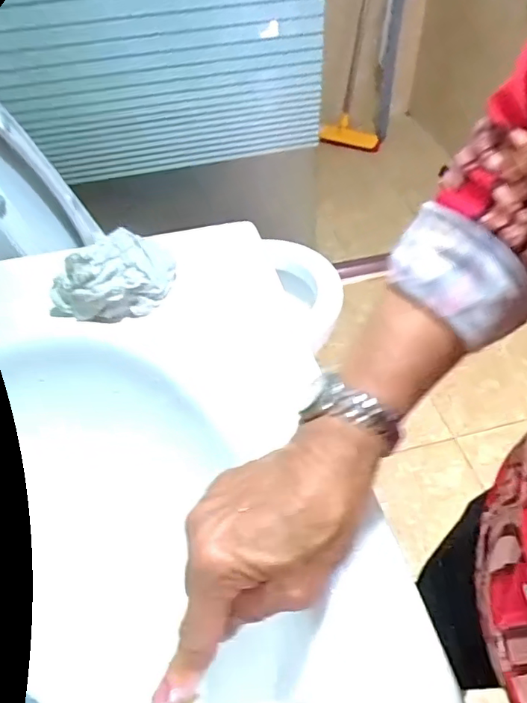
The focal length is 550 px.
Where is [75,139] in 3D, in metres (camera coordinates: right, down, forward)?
(-0.421, -0.472, 1.217)

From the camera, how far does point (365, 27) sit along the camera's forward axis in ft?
6.260

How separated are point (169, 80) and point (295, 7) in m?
0.291

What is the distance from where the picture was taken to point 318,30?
3.756 feet

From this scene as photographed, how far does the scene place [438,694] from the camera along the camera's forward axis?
294 millimetres

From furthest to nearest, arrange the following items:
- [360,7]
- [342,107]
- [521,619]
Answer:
[342,107], [360,7], [521,619]

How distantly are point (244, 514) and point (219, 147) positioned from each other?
1250mm

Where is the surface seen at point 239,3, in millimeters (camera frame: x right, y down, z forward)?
(-46, -662, 1037)

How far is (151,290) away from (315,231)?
1.392 m

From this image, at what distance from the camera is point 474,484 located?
3.997 ft

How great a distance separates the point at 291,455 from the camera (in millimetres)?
261

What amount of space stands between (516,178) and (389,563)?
0.231 meters

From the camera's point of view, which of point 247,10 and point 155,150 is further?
point 155,150

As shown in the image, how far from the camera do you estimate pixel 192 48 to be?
1.087 meters

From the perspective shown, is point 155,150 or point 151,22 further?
point 155,150

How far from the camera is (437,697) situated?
11.54 inches

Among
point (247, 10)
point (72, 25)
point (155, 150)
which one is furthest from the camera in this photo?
point (155, 150)

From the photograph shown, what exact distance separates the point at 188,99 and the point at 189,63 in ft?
0.298

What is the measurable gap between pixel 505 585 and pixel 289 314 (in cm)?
86.5

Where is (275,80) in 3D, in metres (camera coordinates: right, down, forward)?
(0.025, -0.596, 1.199)

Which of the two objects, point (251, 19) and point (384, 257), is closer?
point (251, 19)

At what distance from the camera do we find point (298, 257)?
3.645 feet

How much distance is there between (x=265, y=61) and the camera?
1.150 m
